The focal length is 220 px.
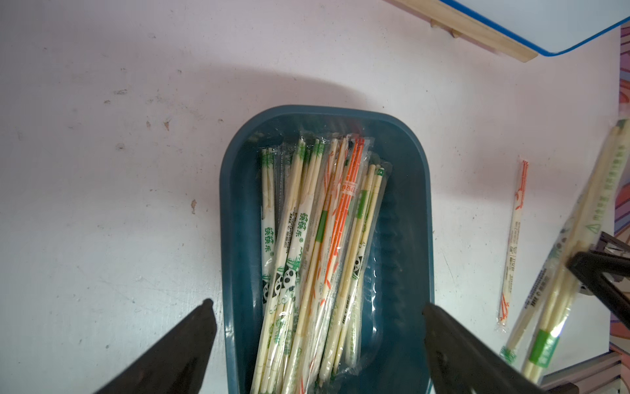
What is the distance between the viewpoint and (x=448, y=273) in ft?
0.922

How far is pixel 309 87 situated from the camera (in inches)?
8.47

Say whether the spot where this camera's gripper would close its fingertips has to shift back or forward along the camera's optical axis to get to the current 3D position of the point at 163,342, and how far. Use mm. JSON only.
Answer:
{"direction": "back", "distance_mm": 21}

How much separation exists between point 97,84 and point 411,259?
283 mm

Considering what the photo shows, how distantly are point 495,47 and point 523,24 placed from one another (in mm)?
27

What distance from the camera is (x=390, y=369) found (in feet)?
0.679

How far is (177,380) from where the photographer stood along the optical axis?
0.262 ft

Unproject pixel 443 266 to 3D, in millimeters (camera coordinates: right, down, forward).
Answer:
(162, 85, 278)

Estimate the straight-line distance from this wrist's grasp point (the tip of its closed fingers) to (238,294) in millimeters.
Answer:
91

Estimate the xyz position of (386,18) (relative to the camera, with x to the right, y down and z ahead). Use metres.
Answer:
(0.079, -0.183, 0.245)

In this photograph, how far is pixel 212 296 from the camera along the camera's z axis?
18.8 centimetres

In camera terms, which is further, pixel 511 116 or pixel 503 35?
pixel 511 116

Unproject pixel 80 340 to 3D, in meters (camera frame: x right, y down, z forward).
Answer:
(-0.167, 0.097, 0.156)

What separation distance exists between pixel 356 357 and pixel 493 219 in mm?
259

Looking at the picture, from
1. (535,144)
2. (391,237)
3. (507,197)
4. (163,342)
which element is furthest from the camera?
(535,144)

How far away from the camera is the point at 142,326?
0.553ft

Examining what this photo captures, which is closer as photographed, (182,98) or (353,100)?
(182,98)

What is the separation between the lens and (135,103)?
0.165m

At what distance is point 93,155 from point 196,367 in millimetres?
159

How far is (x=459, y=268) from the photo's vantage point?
28.9 cm

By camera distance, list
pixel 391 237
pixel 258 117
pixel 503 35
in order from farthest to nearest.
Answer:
pixel 503 35 > pixel 391 237 > pixel 258 117

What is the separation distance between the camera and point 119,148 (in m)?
0.162

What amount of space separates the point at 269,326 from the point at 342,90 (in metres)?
0.219

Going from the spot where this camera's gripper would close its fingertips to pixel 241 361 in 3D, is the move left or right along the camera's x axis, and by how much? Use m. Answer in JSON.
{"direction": "left", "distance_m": 0.054}

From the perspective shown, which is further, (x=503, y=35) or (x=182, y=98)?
(x=503, y=35)

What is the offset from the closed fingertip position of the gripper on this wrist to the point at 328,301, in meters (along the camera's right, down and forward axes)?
(0.012, 0.045, 0.113)

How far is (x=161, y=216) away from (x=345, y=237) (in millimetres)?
158
